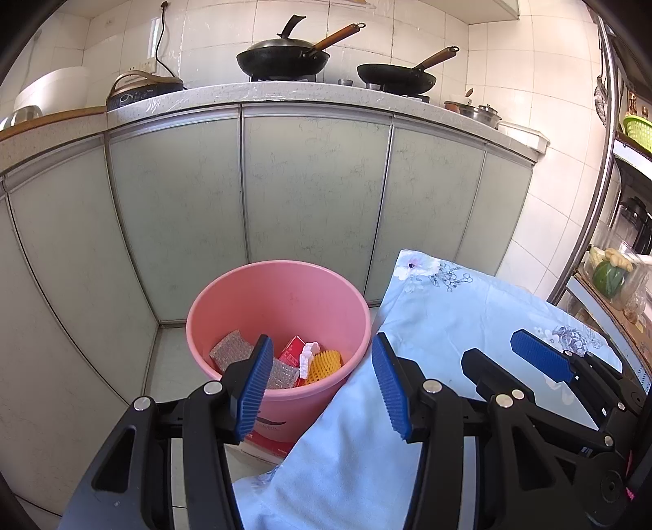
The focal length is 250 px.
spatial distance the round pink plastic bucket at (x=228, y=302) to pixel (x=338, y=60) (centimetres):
117
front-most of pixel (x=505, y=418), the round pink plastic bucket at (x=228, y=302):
pixel (x=505, y=418)
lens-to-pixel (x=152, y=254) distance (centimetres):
62
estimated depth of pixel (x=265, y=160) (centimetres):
57
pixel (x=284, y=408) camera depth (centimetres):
24
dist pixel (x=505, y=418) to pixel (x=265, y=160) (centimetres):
65
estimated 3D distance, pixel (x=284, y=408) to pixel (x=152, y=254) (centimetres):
64
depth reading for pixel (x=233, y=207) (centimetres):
62
